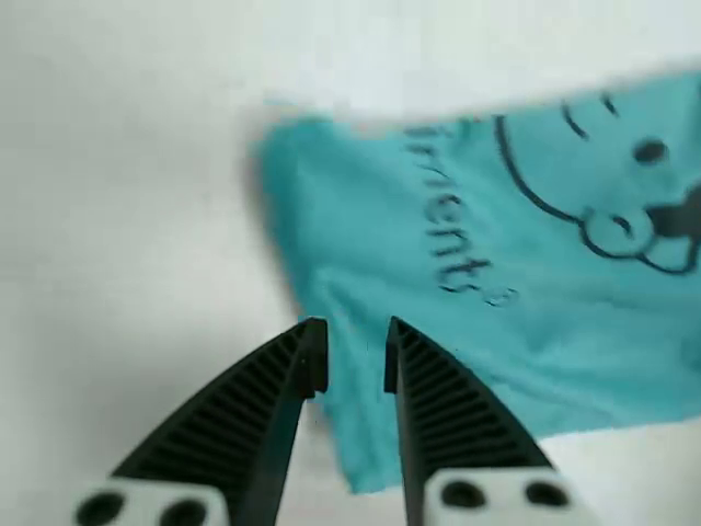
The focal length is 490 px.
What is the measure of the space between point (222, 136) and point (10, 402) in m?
0.174

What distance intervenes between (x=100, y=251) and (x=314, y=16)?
0.132m

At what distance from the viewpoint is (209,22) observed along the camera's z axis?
0.610 feet

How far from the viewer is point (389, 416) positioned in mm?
224

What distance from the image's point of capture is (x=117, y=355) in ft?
0.755

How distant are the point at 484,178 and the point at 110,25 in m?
0.155

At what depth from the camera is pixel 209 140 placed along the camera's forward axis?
0.198 metres

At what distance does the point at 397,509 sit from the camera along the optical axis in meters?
0.240

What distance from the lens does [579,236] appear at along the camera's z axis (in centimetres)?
19.5

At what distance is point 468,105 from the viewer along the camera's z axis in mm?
185

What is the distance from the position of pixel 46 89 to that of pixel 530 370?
230 millimetres

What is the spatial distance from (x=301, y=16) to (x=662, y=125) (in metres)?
0.137

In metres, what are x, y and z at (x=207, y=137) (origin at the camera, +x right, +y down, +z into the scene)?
(-0.057, -0.050, 0.198)

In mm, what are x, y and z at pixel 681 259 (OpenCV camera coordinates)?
(130, -2, 194)

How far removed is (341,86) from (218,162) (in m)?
0.058

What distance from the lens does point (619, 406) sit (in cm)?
21.2

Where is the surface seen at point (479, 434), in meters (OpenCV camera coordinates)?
(0.023, 0.030, 0.088)

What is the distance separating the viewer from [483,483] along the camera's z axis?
0.248ft
